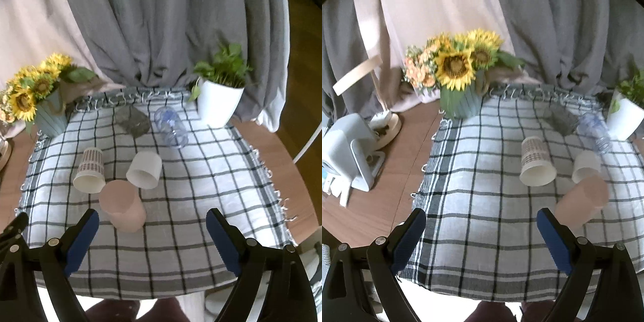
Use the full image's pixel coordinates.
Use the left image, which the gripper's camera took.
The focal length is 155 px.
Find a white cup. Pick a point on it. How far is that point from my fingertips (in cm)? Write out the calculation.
Where the fingertips would meet: at (153, 210), depth ≈ 12.9 cm
White cup: at (145, 170), depth ≈ 30.0 cm
Forward = object depth - fingertip depth = 30.0 - 12.9 = 17.1 cm
Right of the fingertips ≈ -1.4 cm
Down from the fingertips ≈ -3.2 cm
Distance = sqrt(forward^2 + right^2 + down^2) = sqrt(17.1^2 + (-1.4)^2 + (-3.2)^2) = 17.5 cm
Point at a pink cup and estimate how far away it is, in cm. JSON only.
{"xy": [123, 205], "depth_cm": 22.0}
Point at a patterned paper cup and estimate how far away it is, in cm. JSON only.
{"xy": [90, 171], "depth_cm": 30.2}
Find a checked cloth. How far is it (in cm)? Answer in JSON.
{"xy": [200, 176], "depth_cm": 36.4}
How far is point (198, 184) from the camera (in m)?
0.352
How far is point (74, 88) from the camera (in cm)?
47.4
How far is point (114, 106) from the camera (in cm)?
53.9
